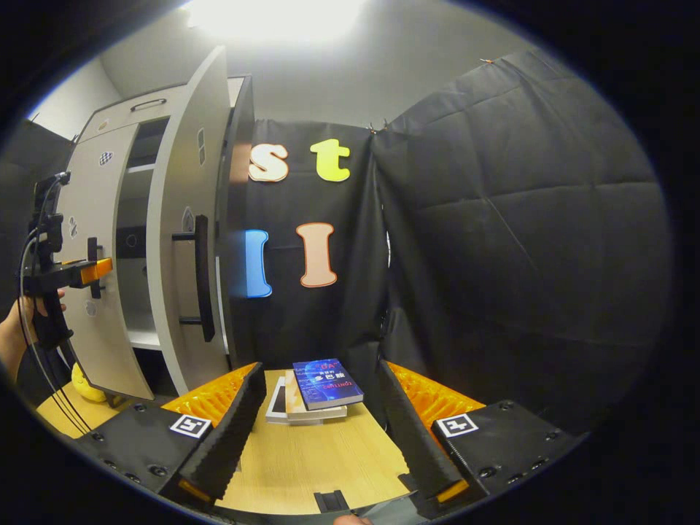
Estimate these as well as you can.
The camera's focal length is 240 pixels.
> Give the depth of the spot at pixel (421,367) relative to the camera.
The spot at pixel (421,367) sits about 92.6 cm away.
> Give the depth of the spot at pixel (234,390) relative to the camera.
The spot at pixel (234,390) sits about 10.0 cm away.
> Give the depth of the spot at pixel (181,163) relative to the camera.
The spot at pixel (181,163) sits about 19.8 cm away.
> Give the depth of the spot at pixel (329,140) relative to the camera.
The spot at pixel (329,140) sits about 113.1 cm away.
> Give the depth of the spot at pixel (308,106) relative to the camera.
The spot at pixel (308,106) sits about 109.4 cm away.
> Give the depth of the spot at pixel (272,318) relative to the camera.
The spot at pixel (272,318) sits about 99.2 cm away.
